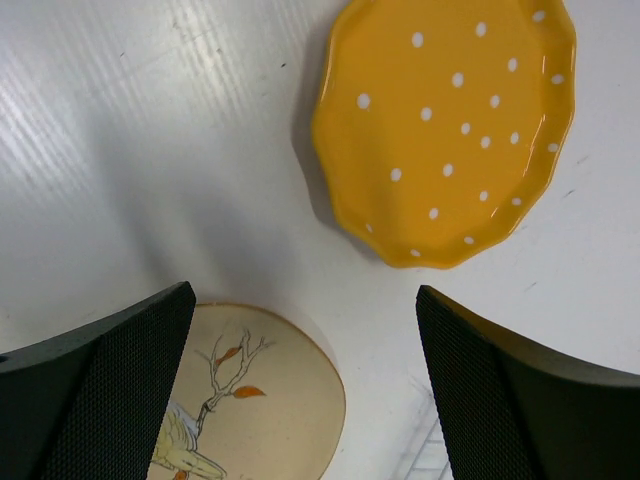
Which way, left or right, should the orange-yellow dotted plate at 450,130 be dragged across the image to reach the beige plate at 260,400? Left.
Does moving the gripper forward 30 cm result in the fingertips stopping short of the orange-yellow dotted plate at 450,130? Answer yes or no. No.
For reaching the beige plate at 260,400, does the orange-yellow dotted plate at 450,130 go up or down in the picture? Down.
